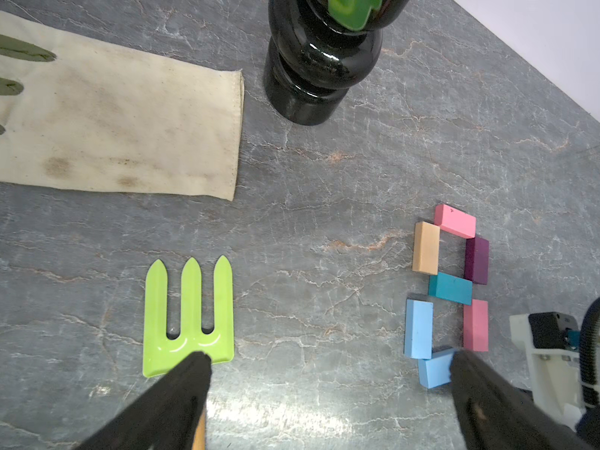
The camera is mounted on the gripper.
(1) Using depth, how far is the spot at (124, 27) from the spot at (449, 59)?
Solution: I'd say 43.8 centimetres.
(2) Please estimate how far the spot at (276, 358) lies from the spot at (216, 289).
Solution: Somewhere around 8.6 centimetres.
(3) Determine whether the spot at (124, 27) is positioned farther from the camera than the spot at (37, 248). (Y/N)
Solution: Y
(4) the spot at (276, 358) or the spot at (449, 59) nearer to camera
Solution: It's the spot at (276, 358).
